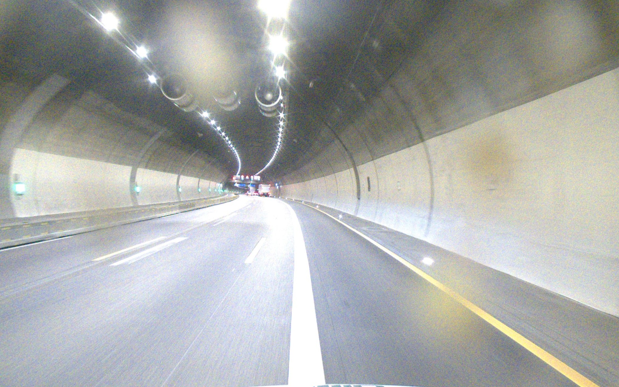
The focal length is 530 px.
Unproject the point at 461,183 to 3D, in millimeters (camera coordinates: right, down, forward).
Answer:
(3954, -238, 13630)

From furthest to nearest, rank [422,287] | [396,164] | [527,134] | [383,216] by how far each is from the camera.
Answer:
[383,216] > [396,164] > [527,134] > [422,287]

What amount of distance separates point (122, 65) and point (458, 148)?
18.1 metres

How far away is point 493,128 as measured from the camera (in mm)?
10923

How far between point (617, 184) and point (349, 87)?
1499 centimetres

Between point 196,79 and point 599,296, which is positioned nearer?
point 599,296

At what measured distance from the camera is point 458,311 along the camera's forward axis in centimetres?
670

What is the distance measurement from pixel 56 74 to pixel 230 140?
1832 inches

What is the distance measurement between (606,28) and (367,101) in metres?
14.4

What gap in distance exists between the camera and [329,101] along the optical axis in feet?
89.1

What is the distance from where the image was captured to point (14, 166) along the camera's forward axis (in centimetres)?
2367

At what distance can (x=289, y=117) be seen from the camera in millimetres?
42807

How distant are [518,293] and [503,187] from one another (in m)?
3.70

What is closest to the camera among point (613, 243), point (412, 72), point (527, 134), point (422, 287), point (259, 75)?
point (613, 243)

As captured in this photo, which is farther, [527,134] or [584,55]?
[527,134]

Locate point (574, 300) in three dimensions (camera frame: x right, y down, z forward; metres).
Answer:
(3.67, 1.41, 7.26)

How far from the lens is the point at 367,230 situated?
19.2m

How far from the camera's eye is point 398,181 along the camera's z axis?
21530mm

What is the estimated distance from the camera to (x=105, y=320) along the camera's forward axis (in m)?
6.26

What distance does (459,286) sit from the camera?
8.34 metres

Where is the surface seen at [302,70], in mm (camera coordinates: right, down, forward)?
(-320, -5525, 24688)

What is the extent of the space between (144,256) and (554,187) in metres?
8.73

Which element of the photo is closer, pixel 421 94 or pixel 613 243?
pixel 613 243
